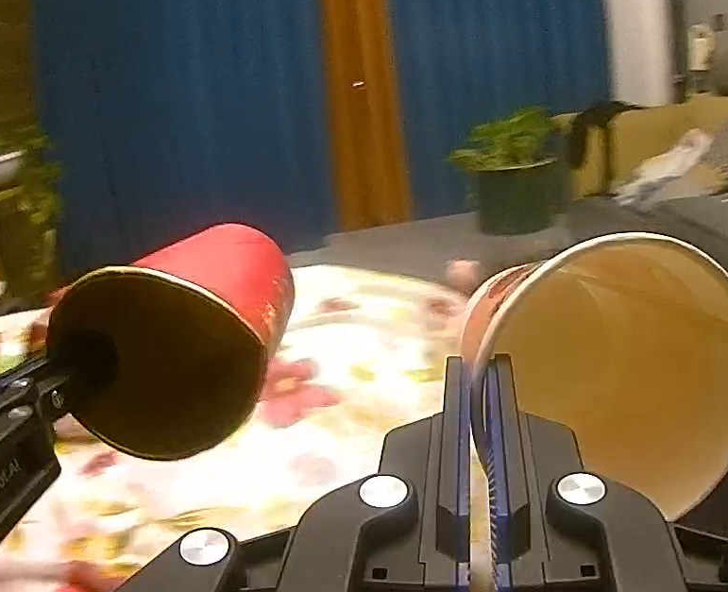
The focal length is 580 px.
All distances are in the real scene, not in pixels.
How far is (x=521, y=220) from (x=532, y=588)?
3.925 ft

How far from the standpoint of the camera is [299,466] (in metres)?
0.32

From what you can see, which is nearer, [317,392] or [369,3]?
[317,392]

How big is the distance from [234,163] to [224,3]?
881mm

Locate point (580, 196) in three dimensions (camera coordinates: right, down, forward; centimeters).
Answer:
(98.4, -45.0, 251.7)

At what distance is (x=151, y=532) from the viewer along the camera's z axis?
26.6 cm

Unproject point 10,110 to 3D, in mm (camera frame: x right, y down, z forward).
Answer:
(-1893, -872, 2534)

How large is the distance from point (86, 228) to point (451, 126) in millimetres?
2181

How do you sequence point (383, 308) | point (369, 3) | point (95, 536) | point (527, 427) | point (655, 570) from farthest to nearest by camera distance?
point (369, 3)
point (383, 308)
point (95, 536)
point (527, 427)
point (655, 570)

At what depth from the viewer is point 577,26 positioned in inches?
114.47

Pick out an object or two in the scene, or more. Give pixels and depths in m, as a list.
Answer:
- potted plant (514, 175): 1.174 m

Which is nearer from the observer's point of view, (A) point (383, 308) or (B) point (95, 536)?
(B) point (95, 536)

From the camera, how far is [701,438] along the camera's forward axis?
13.4cm

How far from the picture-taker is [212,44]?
2875mm

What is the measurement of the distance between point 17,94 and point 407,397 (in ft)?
10.28

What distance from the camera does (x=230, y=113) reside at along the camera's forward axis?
118.30 inches

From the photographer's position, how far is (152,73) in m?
2.89

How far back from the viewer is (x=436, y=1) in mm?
2855
